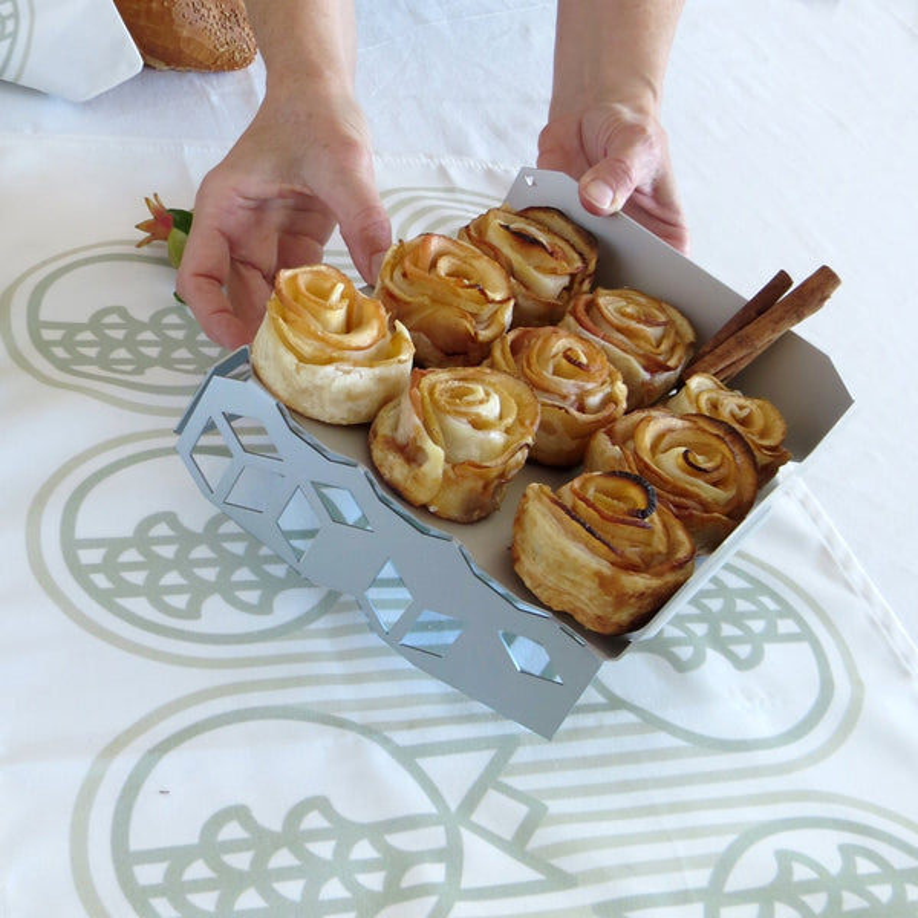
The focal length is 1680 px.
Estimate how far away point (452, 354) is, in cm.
79.0
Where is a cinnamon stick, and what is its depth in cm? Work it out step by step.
Location: (767, 326)
Edges: (686, 377), (837, 276)
Size in pixels = √((837 - 686)² + (377 - 276)²) = 182 px
Physical size ≈ 8.9 cm
Depth = focal length × physical size / size in pixels = 1680 × 8.9 / 182 = 82.2 cm
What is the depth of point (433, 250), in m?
0.793
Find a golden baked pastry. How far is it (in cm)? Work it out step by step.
Location: (600, 550)
Edges: (514, 520), (687, 579)
Size in pixels = √((687 - 514)² + (579 - 520)²) = 183 px
Physical size ≈ 7.5 cm
Depth = focal length × physical size / size in pixels = 1680 × 7.5 / 183 = 68.9 cm
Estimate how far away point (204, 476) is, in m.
0.757
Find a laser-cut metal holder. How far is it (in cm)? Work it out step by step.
Location: (435, 560)
Edges: (279, 556), (839, 381)
Size in pixels = √((839 - 279)² + (556 - 381)²) = 587 px
Physical size ≈ 25.1 cm
Depth = focal length × physical size / size in pixels = 1680 × 25.1 / 587 = 71.8 cm
